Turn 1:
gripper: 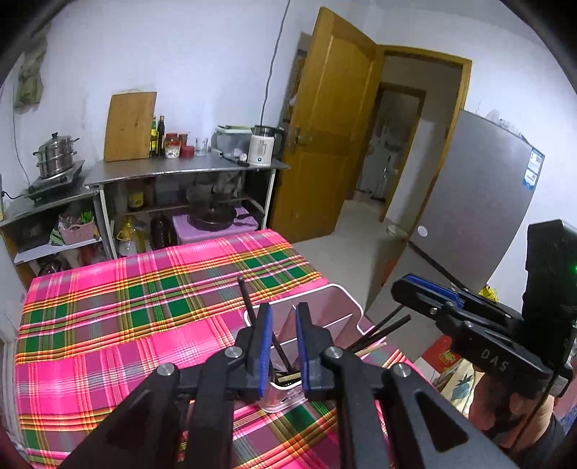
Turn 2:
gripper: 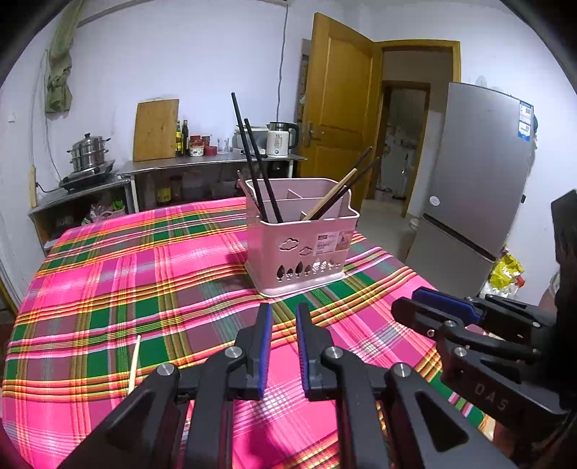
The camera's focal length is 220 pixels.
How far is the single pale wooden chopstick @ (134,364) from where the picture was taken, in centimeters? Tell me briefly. The depth is 18.1 cm.
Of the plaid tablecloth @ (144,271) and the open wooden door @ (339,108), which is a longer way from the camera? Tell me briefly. The open wooden door, it's more distant.
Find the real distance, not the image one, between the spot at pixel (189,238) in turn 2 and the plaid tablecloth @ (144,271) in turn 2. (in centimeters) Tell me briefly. The distance is about 12.5 cm.
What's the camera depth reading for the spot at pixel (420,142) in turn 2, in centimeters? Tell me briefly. Depth: 229.9 cm.
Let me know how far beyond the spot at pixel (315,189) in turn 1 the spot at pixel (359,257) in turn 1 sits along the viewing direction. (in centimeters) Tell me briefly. Looks like 28.3 cm.
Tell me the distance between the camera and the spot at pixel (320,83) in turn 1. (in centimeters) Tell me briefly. It's roughly 116.6 cm from the lens.
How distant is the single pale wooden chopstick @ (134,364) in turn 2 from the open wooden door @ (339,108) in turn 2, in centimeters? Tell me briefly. Close to 188.1 cm.
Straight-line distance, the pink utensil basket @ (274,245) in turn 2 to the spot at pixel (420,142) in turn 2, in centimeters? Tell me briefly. That's roughly 309.1 cm.
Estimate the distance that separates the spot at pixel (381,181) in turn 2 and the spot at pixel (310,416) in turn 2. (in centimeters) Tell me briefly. About 387.0 cm, straight-line.
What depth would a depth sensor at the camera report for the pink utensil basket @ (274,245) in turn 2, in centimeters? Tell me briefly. Somewhere near 26.9 cm.
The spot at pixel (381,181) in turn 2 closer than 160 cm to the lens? no
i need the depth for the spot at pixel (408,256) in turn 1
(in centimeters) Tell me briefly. Its depth is about 106.7 cm.
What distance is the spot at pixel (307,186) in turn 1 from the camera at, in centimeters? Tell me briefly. I'd estimate 167.6 cm.
